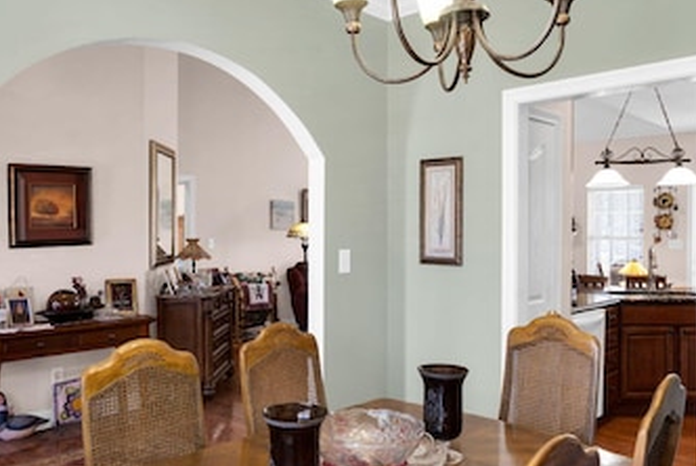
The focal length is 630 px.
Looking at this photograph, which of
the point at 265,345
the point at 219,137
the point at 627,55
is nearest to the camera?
the point at 265,345

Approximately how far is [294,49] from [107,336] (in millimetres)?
2277

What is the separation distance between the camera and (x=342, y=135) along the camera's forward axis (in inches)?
137

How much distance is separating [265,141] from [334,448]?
6.18m

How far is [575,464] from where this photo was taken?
99 centimetres

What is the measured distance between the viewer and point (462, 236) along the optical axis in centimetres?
343

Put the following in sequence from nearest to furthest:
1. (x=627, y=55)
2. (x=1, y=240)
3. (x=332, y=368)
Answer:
1. (x=627, y=55)
2. (x=332, y=368)
3. (x=1, y=240)

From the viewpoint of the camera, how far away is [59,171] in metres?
4.35

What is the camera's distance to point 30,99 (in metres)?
4.21

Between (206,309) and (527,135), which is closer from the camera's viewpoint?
(527,135)

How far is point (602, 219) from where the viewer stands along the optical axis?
979 centimetres

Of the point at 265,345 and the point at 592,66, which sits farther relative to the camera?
the point at 592,66

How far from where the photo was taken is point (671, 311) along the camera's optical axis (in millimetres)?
4880

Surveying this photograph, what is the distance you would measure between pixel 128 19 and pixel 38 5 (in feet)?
1.16

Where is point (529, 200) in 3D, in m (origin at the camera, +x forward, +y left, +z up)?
(3.64, -1.03, 0.19)

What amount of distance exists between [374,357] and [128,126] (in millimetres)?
2645

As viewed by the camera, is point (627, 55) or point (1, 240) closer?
point (627, 55)

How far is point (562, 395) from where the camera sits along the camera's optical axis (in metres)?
2.31

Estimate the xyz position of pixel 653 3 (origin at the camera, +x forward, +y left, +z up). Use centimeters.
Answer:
(276, -131, 99)

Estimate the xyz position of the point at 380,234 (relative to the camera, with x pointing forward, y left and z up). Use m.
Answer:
(3.71, -0.19, -0.01)

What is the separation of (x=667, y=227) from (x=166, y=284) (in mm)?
6711

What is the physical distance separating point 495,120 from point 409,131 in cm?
56

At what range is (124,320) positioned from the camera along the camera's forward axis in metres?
4.21
